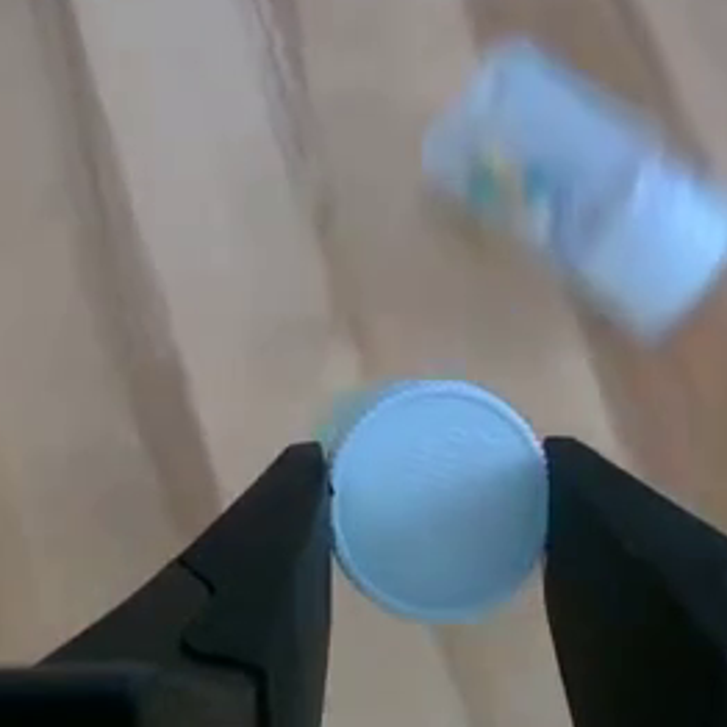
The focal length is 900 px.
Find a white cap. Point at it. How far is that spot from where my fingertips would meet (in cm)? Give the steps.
Where the fingertips would meet: at (438, 480), depth ≈ 10.9 cm
White cap: at (439, 475), depth ≈ 10.3 cm
Ahead = object depth - fingertip depth = 10.3 - 10.9 = -0.6 cm
Right of the fingertips ≈ 0.0 cm
Down from the fingertips ≈ -0.1 cm
Total distance = √(ahead² + right² + down²) = √((-0.6)² + 0.0² + (-0.1)²) = 0.6 cm
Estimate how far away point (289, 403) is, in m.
0.202
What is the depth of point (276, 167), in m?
0.209
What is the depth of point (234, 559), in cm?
7.5
